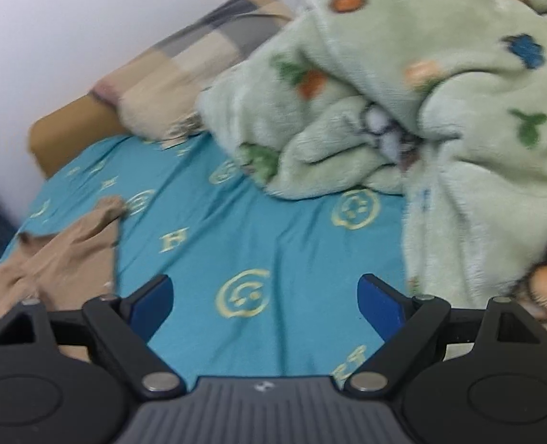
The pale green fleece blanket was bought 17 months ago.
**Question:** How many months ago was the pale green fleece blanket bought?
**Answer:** It was bought 17 months ago.

**Question:** Compared with point (526, 91), is the bare sheet at (251, 242) farther from the camera? True or false?
**Answer:** True

**Question:** For this image, is the camera closer to the rumpled pale green fleece blanket at (451, 114) or not, when compared with the tan garment at (65, 263)? True or false?
**Answer:** True

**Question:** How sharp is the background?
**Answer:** Soft and slightly blurry

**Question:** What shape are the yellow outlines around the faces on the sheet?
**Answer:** They are round, like circles.

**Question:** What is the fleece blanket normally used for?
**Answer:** It is used to keep someone warm, usually in bed.

**Question:** Determine the distance from the tan garment at (65, 263) to the rumpled pale green fleece blanket at (451, 114). Report lengths in cm. Round it.
**Answer:** 57

